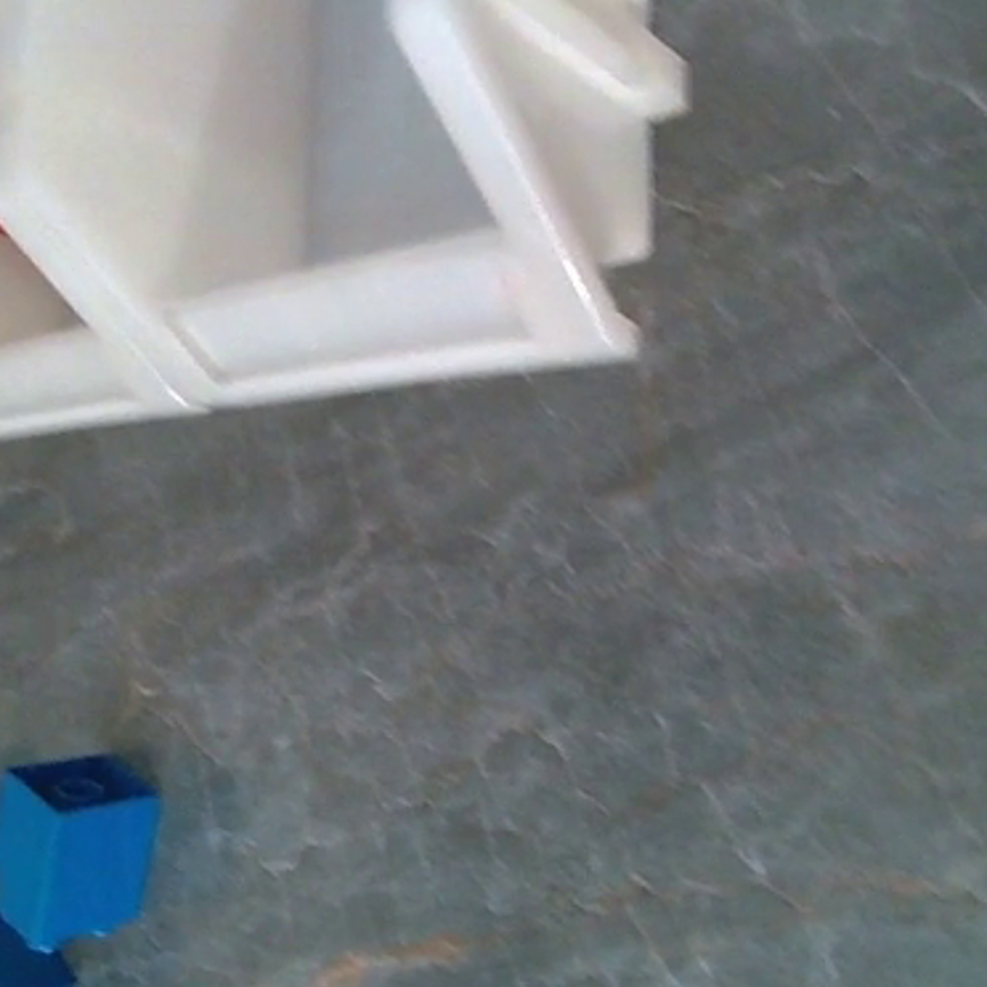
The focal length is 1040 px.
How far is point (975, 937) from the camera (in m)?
0.163
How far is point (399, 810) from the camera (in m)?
0.240
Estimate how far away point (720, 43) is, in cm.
20.2
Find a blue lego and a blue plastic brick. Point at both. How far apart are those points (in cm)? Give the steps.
Blue lego: at (30, 985), depth ≈ 30.9 cm
Blue plastic brick: at (70, 821), depth ≈ 27.6 cm
Offset across the image ≈ 6.6 cm
Depth offset = 30.9 − 27.6 = 3.3 cm
Distance = √(offset across the image² + depth offset²) = √(6.6² + 3.3²) = 7.4 cm
